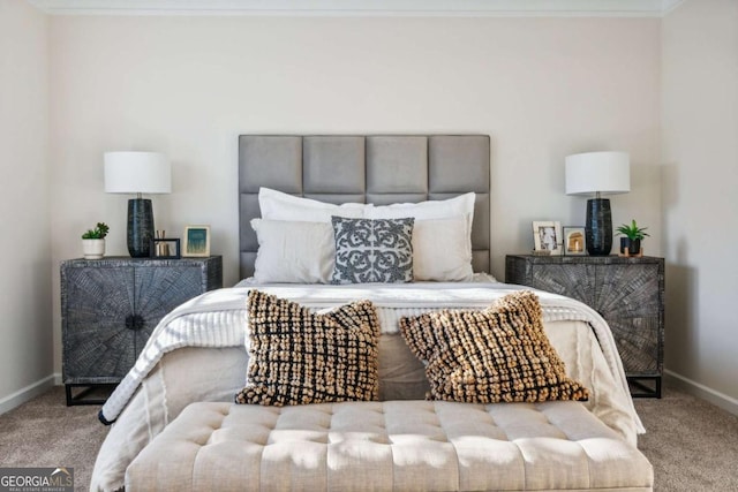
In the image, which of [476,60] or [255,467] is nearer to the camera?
[255,467]

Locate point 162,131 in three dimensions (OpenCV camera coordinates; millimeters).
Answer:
(-1347, -743, 3742)

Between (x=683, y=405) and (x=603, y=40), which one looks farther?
(x=603, y=40)

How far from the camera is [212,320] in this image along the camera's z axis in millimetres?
2072

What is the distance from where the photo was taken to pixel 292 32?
3.77 m

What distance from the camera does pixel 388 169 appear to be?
3.71 m

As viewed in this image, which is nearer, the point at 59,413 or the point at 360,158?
the point at 59,413

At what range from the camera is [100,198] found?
372 centimetres

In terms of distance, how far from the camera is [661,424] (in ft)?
9.35

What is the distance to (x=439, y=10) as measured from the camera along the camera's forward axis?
12.4ft

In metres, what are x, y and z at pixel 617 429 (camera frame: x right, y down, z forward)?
(0.87, 0.64, 2.01)

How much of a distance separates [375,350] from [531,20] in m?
2.79

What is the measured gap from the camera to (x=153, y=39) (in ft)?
12.3

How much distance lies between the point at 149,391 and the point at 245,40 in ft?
8.35

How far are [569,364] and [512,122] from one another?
2.10 meters

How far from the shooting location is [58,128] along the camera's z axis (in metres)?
3.70

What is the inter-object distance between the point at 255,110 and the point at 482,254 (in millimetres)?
1758

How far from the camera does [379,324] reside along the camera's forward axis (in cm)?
211

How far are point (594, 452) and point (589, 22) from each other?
10.6ft

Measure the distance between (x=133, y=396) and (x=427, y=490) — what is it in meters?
1.20

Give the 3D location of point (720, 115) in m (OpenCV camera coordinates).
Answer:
(1.95, -0.72, 3.20)

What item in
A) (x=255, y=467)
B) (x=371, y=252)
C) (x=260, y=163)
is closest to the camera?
(x=255, y=467)

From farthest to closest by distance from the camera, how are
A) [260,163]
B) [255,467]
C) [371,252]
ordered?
[260,163] → [371,252] → [255,467]
